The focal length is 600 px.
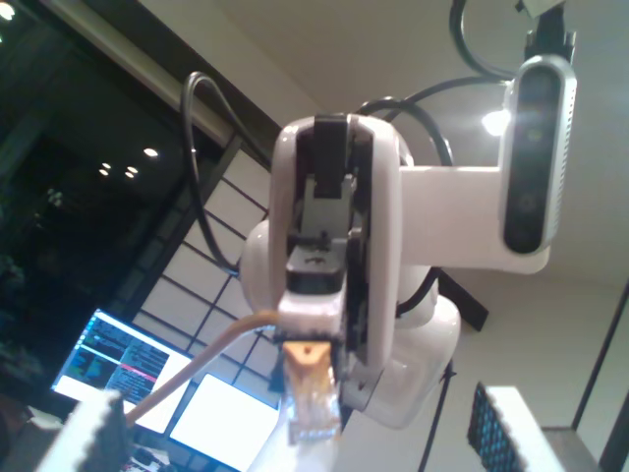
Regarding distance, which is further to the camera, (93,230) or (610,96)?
(93,230)

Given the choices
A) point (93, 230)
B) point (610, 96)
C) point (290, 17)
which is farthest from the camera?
point (93, 230)

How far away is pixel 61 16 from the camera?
316.2 cm

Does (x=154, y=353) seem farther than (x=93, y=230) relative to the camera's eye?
No

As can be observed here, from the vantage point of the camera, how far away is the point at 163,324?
3.304 metres

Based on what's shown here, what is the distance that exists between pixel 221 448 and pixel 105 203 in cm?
147.1

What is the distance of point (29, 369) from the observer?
2921mm

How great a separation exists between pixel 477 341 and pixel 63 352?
254.6 centimetres

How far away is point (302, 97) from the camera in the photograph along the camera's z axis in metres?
3.488

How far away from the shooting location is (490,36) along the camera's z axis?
2.493 metres

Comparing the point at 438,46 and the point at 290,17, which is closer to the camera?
the point at 438,46

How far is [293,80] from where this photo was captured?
3.435 meters

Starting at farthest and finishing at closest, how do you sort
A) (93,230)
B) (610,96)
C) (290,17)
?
(93,230)
(290,17)
(610,96)

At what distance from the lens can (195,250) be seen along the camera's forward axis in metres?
3.409

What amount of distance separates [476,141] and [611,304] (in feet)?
4.629

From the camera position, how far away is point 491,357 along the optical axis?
12.749 feet

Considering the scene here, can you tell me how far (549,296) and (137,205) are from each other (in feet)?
8.651

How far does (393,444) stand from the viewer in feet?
13.296

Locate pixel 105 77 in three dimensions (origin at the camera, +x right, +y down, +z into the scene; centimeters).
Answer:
(-116.3, -90.3, 334.4)

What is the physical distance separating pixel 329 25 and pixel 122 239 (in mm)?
1596

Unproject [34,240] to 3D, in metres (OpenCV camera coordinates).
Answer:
(-1.432, 0.000, 3.081)

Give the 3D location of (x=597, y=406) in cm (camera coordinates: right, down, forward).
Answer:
(158.5, 93.5, 340.8)

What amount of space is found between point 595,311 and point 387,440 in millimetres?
1582
